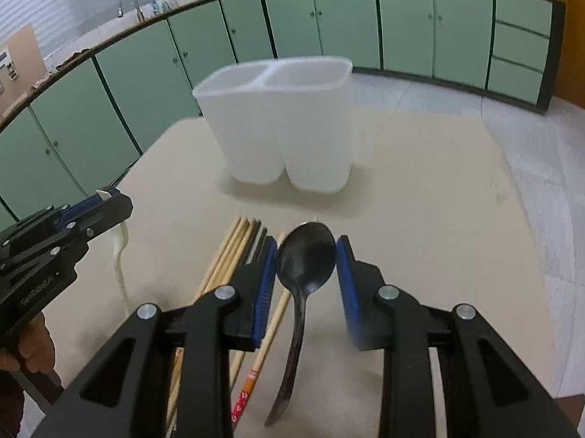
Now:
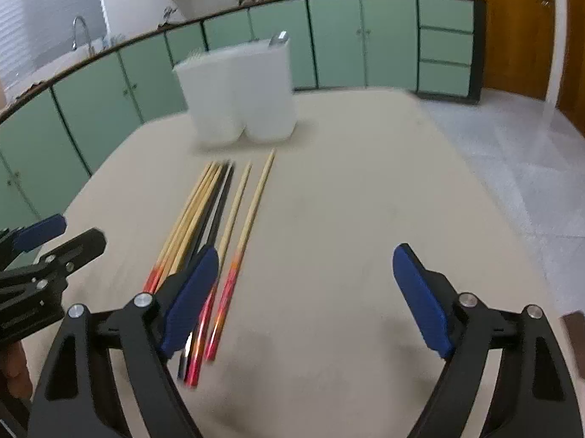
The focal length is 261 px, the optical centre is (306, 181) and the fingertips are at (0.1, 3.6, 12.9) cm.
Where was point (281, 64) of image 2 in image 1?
[333, 102]
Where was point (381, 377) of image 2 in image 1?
out of view
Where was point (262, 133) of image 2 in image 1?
[306, 183]
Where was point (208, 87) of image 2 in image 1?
[240, 119]
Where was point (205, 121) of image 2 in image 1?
[236, 155]
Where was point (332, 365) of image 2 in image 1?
out of view
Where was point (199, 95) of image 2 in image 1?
[229, 126]
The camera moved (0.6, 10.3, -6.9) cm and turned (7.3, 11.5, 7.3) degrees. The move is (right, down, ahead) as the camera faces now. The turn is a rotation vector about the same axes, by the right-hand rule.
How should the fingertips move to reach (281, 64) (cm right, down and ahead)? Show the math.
In image 1: (333, 102)
Lens distortion: too large to triangulate
Depth: about 27.9 cm
Right of the camera: about -3.0 cm
Down from the camera: about -13.5 cm
From the fingertips = (right, down, depth) - fingertips = (-3.0, -13.5, 27.9) - (0.1, 3.6, 12.9) = (-3.1, -17.1, 15.0) cm
If I closed now, would that point be between the fingertips? no
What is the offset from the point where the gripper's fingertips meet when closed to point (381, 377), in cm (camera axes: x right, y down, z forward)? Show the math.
In image 1: out of view, so can't triangulate
Depth: about 11.2 cm
Right of the camera: about 4.2 cm
Down from the camera: about 11.2 cm
From the fingertips = (right, down, depth) - fingertips = (4.2, 11.2, 11.2) - (0.1, 3.6, 12.9) = (4.1, 7.6, -1.7) cm
If I closed now, would that point be between the fingertips? no
